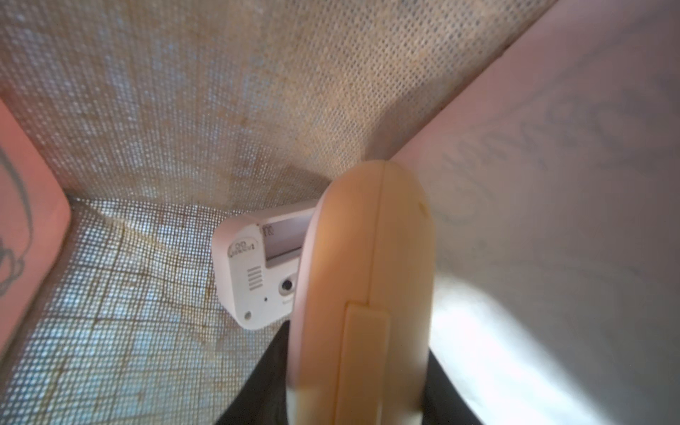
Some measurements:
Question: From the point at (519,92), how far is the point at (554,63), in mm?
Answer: 9 millimeters.

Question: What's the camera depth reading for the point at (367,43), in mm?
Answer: 74 millimeters.

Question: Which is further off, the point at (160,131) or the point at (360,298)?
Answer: The point at (160,131).

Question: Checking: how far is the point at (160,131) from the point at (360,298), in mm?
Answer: 92 millimeters.

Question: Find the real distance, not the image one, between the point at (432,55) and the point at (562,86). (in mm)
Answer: 36 millimeters.

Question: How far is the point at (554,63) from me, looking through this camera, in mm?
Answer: 64 millimeters.

